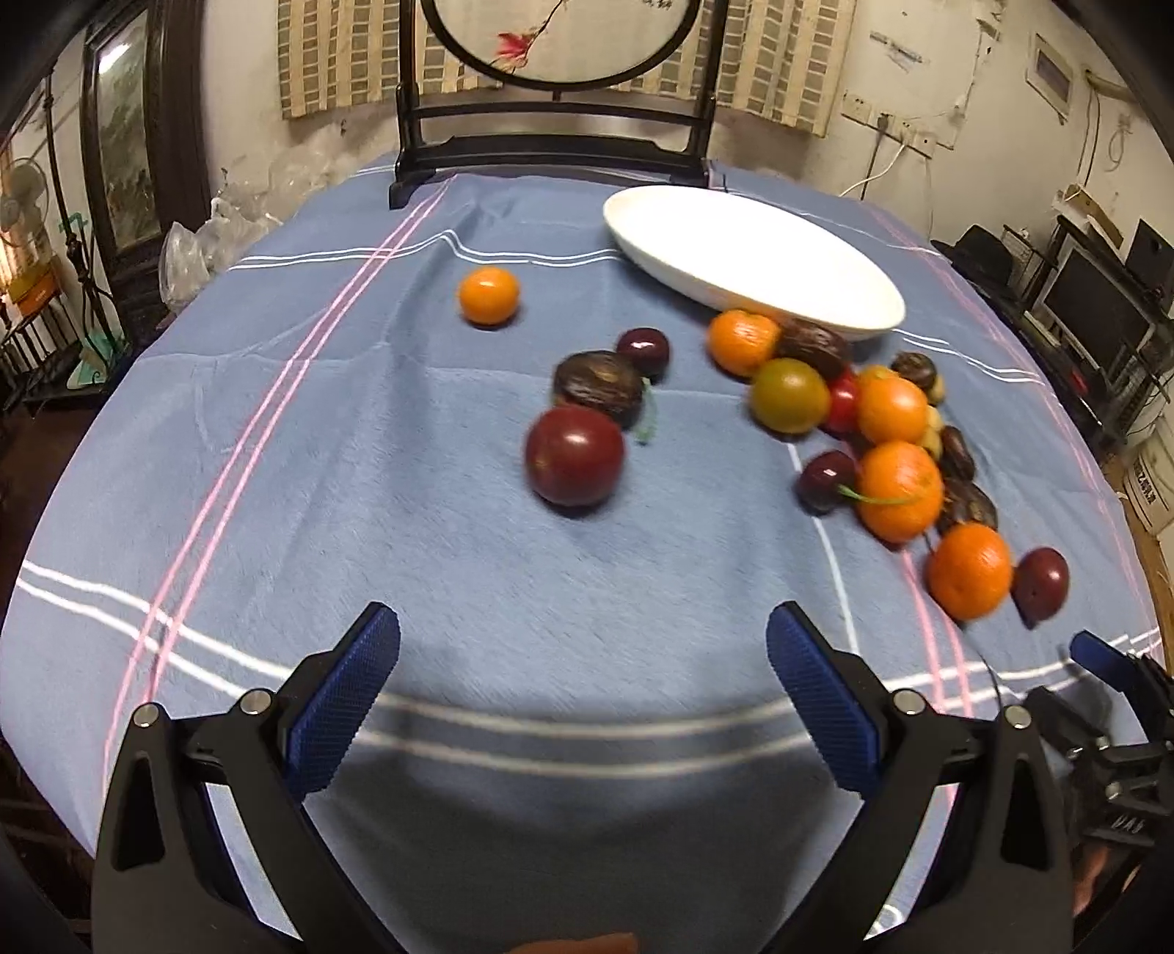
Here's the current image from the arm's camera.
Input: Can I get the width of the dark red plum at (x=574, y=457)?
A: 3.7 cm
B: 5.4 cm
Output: A
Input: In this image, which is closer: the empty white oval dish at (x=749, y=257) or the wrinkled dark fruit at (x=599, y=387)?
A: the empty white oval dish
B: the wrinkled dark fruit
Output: B
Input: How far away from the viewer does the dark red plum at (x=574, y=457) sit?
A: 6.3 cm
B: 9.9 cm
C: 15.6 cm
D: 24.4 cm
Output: C
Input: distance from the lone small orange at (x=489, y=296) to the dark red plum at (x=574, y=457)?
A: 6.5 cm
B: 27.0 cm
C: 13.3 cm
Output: C
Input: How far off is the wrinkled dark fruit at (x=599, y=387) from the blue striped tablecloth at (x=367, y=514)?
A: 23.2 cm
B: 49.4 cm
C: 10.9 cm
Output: C
